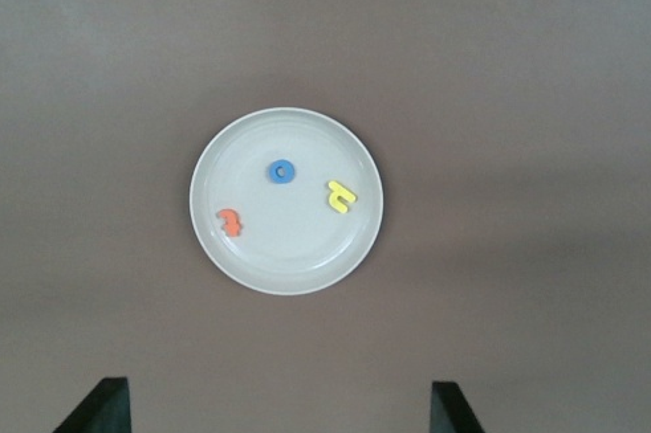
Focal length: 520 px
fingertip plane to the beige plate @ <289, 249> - 397 mm.
